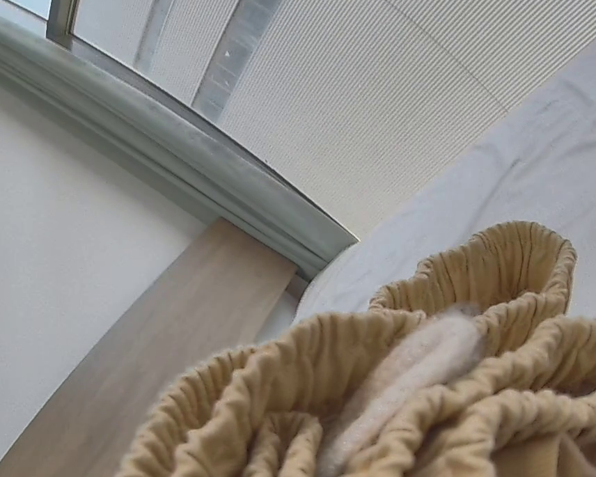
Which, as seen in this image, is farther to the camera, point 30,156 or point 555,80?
point 30,156

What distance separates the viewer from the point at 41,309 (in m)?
0.956

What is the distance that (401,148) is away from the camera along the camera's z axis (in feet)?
4.092

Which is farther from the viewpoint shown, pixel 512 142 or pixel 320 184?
pixel 320 184

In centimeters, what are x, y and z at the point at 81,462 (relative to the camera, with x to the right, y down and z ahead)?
(-55.4, 53.3, 69.3)

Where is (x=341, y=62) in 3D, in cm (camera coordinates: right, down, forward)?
(14.4, -58.8, 119.6)

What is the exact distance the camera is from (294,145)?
1.404 meters

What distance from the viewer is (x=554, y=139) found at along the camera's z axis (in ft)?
1.908

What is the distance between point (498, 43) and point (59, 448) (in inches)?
64.76

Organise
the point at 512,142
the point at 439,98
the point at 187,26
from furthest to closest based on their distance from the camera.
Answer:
the point at 187,26
the point at 439,98
the point at 512,142

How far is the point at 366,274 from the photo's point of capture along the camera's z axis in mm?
957

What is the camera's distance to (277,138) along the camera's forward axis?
1.416m

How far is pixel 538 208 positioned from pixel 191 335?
980 mm

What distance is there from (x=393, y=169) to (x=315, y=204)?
0.341 metres

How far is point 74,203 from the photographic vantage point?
1.272 meters

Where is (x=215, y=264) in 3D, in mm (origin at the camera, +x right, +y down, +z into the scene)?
(-304, 91, 1322)

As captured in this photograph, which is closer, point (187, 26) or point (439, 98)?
point (439, 98)

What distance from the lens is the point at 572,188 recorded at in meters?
0.439

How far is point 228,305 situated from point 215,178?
1.572ft

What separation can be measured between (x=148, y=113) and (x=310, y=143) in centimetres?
60.8

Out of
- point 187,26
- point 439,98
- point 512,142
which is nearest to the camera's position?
point 512,142

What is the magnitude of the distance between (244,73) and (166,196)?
1.924 ft

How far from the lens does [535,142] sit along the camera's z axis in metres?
0.640
